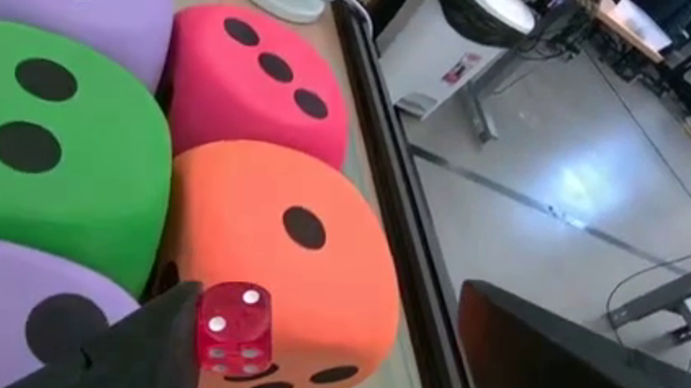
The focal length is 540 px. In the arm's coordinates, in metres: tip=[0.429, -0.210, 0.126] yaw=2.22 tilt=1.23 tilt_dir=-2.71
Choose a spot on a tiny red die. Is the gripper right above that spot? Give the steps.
Tiny red die: pixel (236, 329)
Going straight down, the gripper lands at: (249, 379)
Gap right in the image ≈ -0.019 m
Gap up in the image ≈ -0.008 m, ignoring height (the point only appears above the landing spot because of the viewpoint)
Image right, in the arm's axes = (cos(yaw), sin(yaw)) = (cos(2.22), sin(2.22)) = (-0.605, 0.797)
Image up, in the arm's axes = (-sin(yaw), cos(yaw)) = (-0.797, -0.605)
Move = gap right * image right + gap up * image up = -0.019 * (-0.605, 0.797) + (-0.008) * (-0.797, -0.605) = (0.018, -0.010) m
Goal = tip + move = (0.429, -0.210) + (0.018, -0.010) = (0.447, -0.220) m
Length of the move = sqrt(0.018^2 + (-0.010)^2) = 0.021 m
Lined up (within 0.02 m)? 0.021 >= 0.02, so no
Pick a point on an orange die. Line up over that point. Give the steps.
Orange die: pixel (293, 269)
Going straight down, the gripper lands at: (249, 379)
Gap right in the image ≈ 0.012 m
Gap up in the image ≈ 0.040 m
Image right, in the arm's axes = (cos(yaw), sin(yaw)) = (cos(2.22), sin(2.22)) = (-0.605, 0.797)
Image up, in the arm's axes = (-sin(yaw), cos(yaw)) = (-0.797, -0.605)
Move = gap right * image right + gap up * image up = 0.012 * (-0.605, 0.797) + 0.040 * (-0.797, -0.605) = (-0.039, -0.015) m
Goal = tip + move = (0.429, -0.210) + (-0.039, -0.015) = (0.390, -0.225) m
Length of the move = sqrt((-0.039)^2 + (-0.015)^2) = 0.042 m
Lined up already (within 0.02 m)? 0.042 >= 0.02, so no
